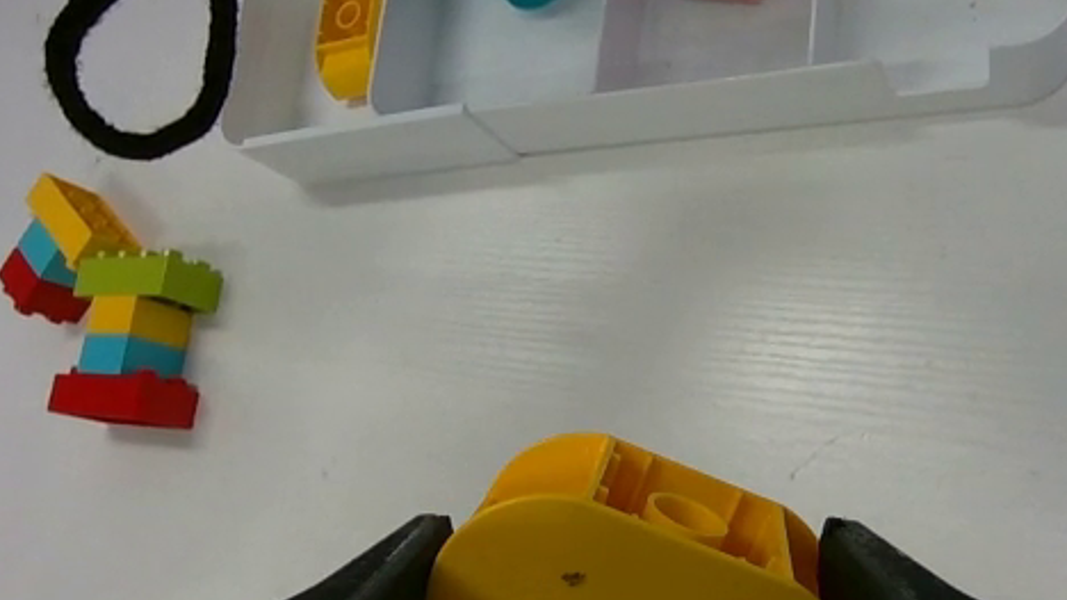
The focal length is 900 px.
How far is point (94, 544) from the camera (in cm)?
43.9
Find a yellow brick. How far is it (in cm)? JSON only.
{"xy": [144, 318], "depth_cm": 41.7}
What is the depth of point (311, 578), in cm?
37.9
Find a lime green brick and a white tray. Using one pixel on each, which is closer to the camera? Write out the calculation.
Lime green brick: pixel (190, 284), depth ≈ 42.2 cm
White tray: pixel (878, 21), depth ≈ 31.7 cm
Comparison: 31.7 < 42.2
Closer: white tray
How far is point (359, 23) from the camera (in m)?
0.40
